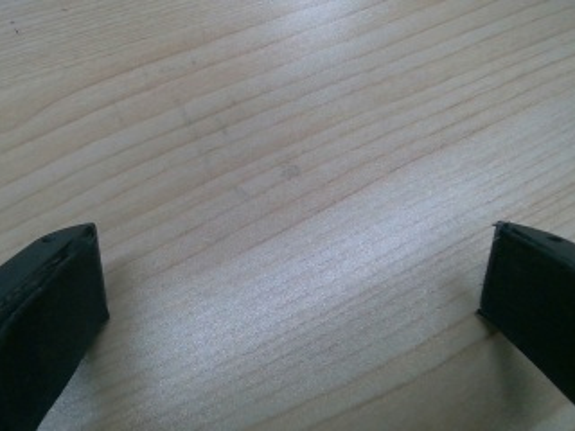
[request] Find the depth of the surface at [556, 101].
[reply] roughly 5.3 inches
[request] Find the depth of the surface at [561, 108].
[reply] roughly 5.2 inches
[request] Find the depth of the surface at [462, 72].
[reply] roughly 5.4 inches
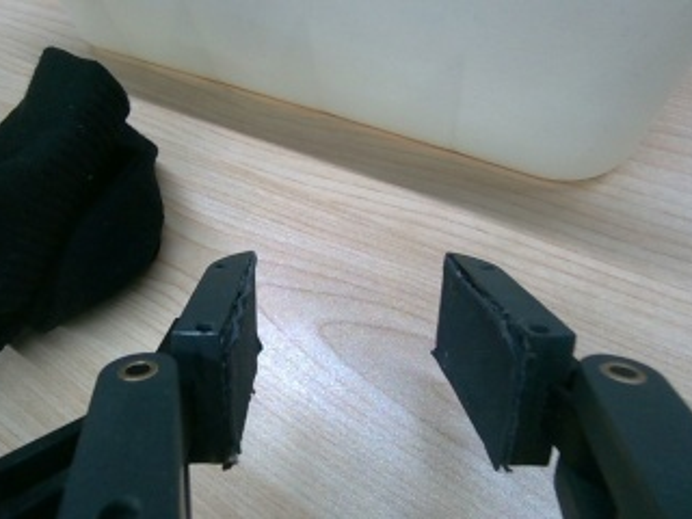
[request] Find the depth of the surface at [621, 193].
[reply] roughly 6.6 inches
[request] Find the depth of the surface at [180, 282].
[reply] roughly 6.4 inches
[request] Find the depth of the surface at [552, 360].
[reply] roughly 2.8 inches
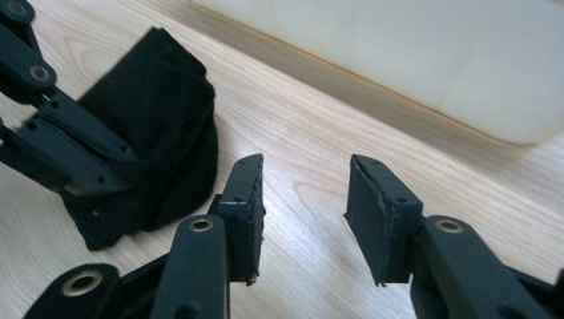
[request] Find the depth of the surface at [141, 230].
[reply] roughly 5.5 inches
[request] Find the depth of the surface at [75, 97].
[reply] roughly 7.5 inches
[request] Find the depth of the surface at [32, 172].
[reply] roughly 4.0 inches
